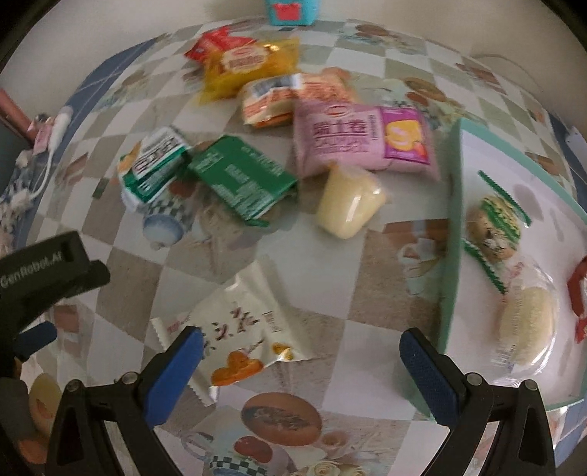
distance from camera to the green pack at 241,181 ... 14 cm
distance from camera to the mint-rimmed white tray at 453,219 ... 14 cm
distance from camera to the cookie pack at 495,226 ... 12 cm
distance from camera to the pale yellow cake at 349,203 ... 13 cm
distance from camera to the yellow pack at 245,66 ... 17 cm
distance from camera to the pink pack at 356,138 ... 14 cm
